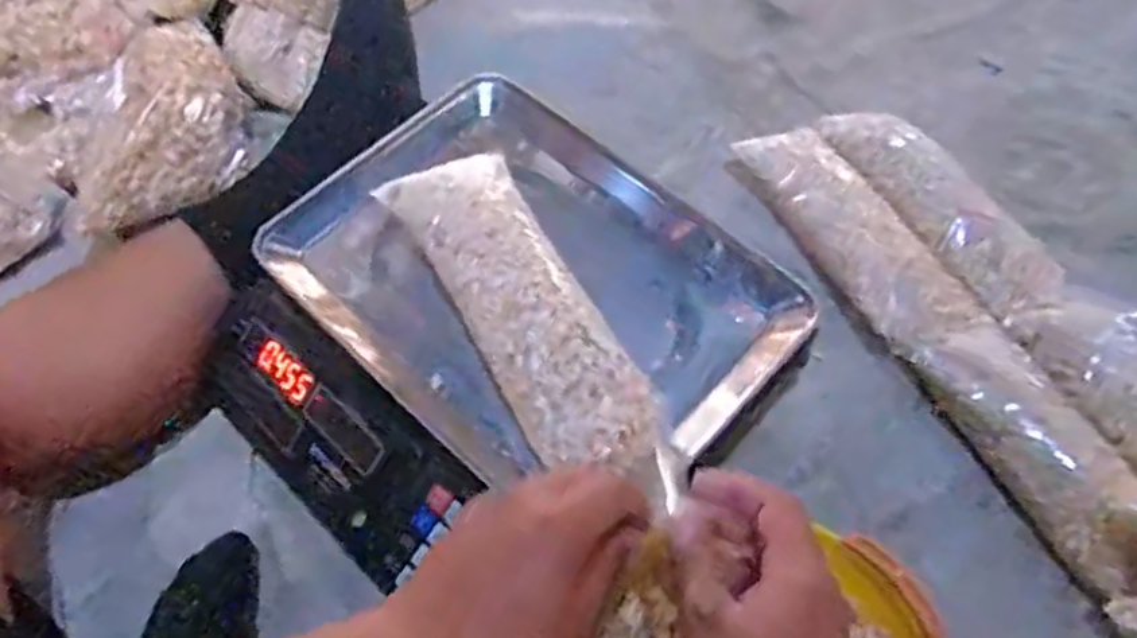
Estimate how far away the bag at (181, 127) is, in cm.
69.6
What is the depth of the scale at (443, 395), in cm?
59.9
